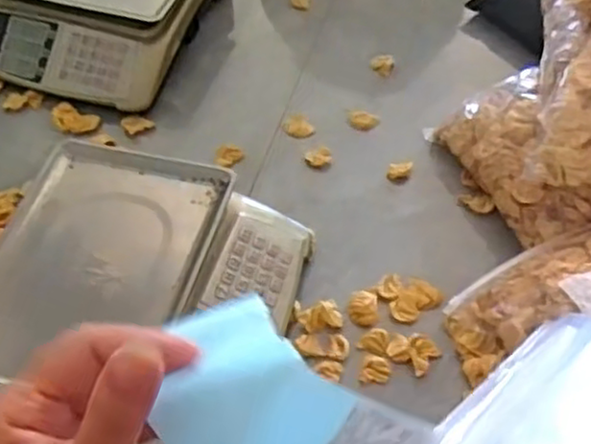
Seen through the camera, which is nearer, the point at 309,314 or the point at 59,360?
the point at 59,360

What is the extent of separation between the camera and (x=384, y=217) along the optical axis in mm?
942

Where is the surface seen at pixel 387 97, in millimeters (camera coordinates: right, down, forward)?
(137, -186, 1047)

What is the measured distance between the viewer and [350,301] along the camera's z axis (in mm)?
849

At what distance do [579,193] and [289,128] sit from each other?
0.41 metres

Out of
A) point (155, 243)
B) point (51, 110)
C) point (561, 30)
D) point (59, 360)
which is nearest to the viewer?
point (59, 360)

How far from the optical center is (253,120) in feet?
3.44

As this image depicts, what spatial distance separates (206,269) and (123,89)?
1.294ft

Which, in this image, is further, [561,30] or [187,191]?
[561,30]

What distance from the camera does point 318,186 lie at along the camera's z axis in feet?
3.23

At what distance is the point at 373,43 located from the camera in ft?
3.79

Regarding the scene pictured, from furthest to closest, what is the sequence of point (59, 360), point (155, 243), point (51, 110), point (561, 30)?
point (51, 110) → point (561, 30) → point (155, 243) → point (59, 360)

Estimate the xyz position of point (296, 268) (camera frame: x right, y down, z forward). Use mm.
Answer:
(2, 58, 856)

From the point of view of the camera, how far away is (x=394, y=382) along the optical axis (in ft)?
2.59

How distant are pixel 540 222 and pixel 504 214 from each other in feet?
0.15

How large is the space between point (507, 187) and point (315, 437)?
2.310 feet

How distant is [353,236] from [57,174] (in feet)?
1.29

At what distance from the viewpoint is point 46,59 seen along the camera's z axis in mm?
1093

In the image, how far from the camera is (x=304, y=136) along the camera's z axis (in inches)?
40.23

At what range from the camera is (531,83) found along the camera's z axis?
3.038ft

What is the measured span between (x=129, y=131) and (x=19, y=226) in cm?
27.3

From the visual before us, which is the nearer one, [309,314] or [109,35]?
[309,314]

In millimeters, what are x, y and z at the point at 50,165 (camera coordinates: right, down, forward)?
(-313, -72, 879)
